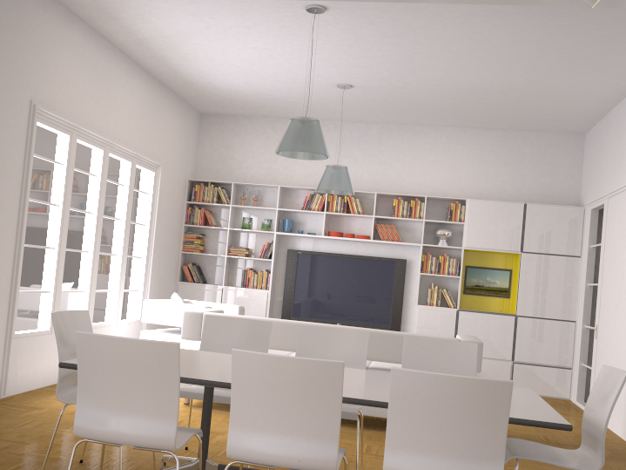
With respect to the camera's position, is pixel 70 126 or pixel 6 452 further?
pixel 70 126

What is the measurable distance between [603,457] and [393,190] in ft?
24.1

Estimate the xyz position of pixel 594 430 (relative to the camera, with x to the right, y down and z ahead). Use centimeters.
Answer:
(144, 100, 404)

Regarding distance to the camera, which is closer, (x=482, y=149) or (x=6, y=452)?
(x=6, y=452)

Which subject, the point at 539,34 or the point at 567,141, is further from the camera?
the point at 567,141

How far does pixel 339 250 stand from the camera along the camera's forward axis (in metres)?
10.9

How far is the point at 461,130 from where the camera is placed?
10.8 m

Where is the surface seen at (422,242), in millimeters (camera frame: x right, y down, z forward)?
(1462, 106, 10428)

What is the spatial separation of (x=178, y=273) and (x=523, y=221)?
474 centimetres

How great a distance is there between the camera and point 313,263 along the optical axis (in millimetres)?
10813

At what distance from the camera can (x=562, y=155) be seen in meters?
10.6

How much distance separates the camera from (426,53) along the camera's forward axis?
7548 mm

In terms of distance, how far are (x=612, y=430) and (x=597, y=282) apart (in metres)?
2.46

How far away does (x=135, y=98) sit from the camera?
28.7 feet

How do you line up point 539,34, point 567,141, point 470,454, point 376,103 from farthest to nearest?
point 567,141 → point 376,103 → point 539,34 → point 470,454

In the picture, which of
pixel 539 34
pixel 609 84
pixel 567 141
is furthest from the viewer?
pixel 567 141

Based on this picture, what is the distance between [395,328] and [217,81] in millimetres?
4080

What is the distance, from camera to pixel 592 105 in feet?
29.7

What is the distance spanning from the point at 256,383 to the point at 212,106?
804 centimetres

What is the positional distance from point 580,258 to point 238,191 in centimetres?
469

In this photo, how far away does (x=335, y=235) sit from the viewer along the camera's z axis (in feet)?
34.9

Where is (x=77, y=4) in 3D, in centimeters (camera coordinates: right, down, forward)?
(-213, -208, 688)

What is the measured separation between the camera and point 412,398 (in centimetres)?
311
